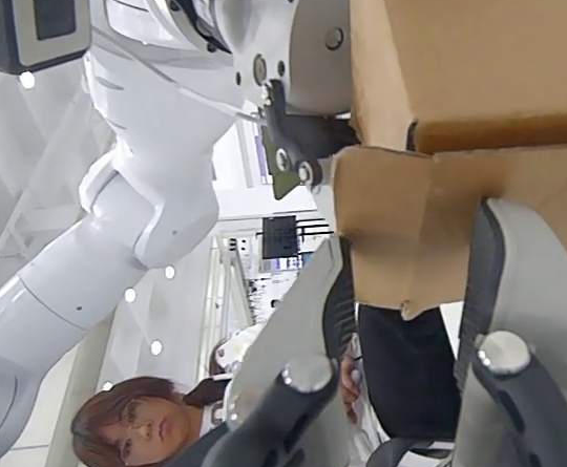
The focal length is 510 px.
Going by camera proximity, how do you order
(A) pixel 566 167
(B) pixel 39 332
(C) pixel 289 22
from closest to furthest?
(A) pixel 566 167
(C) pixel 289 22
(B) pixel 39 332

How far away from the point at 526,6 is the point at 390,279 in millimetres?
81

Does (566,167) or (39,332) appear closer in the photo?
(566,167)

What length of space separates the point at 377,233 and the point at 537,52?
5.7 cm

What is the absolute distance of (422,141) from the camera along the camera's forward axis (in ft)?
0.324

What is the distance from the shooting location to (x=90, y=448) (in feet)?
3.532

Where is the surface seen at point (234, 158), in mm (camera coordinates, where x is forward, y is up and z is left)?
(6762, 971, 613)

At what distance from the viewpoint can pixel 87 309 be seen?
56.8 centimetres

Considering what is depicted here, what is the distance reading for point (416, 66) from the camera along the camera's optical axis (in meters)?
0.103

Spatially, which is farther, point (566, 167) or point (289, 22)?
point (289, 22)

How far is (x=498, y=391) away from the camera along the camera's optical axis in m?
0.072

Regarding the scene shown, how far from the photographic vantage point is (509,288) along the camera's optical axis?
0.278ft

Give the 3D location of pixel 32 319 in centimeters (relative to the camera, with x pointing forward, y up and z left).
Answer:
(55.5, -8.3, 24.0)

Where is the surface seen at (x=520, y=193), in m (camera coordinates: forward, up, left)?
(0.110, 0.010, -0.055)

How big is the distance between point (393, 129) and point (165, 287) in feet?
21.770

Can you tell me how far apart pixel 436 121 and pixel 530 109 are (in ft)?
0.067

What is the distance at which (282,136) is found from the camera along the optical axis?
0.190 meters

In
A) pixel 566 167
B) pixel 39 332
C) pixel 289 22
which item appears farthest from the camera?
pixel 39 332

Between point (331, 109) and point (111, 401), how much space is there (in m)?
1.069

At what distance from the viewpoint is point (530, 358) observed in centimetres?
7.5

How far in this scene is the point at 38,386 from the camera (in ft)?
1.949

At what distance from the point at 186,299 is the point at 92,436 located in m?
5.474
